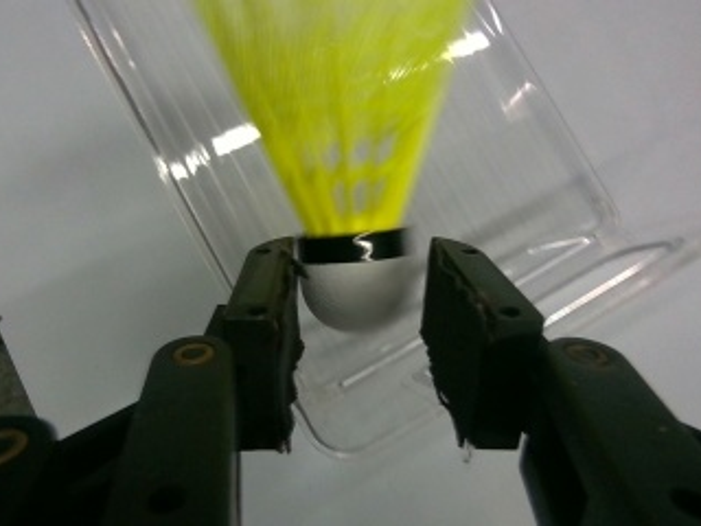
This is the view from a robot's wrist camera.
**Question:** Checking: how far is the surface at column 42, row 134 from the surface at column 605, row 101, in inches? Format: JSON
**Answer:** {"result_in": 9.4}

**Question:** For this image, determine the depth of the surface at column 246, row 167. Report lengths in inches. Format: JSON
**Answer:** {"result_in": 7.5}

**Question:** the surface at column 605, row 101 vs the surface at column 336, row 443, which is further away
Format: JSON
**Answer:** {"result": "surface at column 605, row 101"}

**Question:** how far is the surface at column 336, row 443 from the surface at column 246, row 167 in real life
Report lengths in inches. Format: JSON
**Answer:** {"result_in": 4.6}

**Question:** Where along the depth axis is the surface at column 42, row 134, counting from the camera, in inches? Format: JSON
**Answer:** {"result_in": 7.1}

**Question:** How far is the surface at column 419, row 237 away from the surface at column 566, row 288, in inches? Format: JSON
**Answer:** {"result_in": 2.6}

